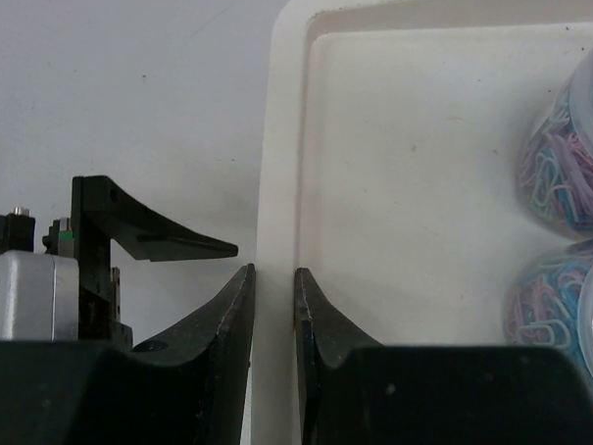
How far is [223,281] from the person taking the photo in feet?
1.29

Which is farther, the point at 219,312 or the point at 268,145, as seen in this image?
the point at 268,145

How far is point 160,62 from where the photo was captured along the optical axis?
1.475 ft

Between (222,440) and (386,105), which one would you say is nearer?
(222,440)

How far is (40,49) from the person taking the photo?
466 mm

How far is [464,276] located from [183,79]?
1.311 ft

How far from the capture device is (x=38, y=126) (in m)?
0.45

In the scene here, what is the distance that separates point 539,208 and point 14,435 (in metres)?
0.16

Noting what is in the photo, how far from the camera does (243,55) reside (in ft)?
1.45

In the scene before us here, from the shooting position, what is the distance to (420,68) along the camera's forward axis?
0.538 ft

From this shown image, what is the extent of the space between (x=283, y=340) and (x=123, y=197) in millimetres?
139

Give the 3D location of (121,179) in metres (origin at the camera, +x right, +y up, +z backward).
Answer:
(-0.195, 0.047, -0.424)

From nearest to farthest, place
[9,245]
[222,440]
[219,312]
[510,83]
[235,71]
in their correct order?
[222,440]
[219,312]
[9,245]
[510,83]
[235,71]

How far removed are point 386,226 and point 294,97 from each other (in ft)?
0.21

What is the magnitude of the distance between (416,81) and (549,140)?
58 millimetres

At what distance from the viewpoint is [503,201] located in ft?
0.49

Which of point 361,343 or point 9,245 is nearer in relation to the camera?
point 361,343

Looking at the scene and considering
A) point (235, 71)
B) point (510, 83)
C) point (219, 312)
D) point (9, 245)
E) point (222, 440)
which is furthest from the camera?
point (235, 71)

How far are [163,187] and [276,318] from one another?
32.1 centimetres

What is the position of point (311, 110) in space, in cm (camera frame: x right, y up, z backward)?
(0.6, 4.7, -16.3)

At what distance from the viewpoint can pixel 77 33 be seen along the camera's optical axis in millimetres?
466

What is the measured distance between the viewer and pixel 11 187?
1.420 ft

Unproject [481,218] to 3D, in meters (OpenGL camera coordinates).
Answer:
(0.072, 0.002, -0.150)
